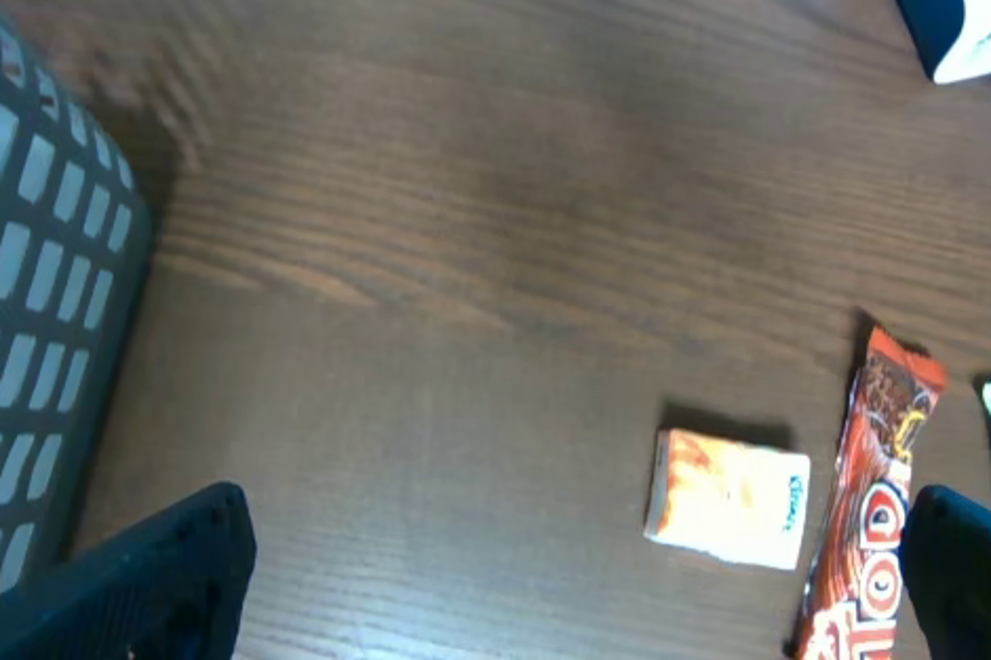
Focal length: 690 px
<question>How far would my fingertips travel in a straight line to get to the red snack packet? Reply in plain English.</question>
<answer>I'd put it at 295mm.</answer>
